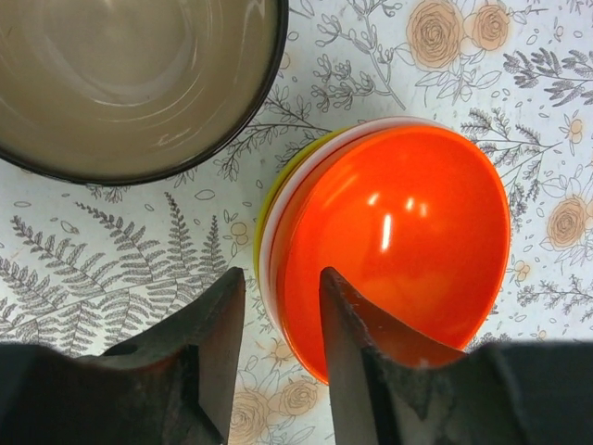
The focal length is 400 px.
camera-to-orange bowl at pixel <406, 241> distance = 8.0 in
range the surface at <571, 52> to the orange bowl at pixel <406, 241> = 7.7 in
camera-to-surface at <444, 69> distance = 9.7 in
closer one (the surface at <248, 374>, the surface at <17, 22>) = The surface at <17, 22>
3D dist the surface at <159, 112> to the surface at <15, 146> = 2.4 in
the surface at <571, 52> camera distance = 10.9 in
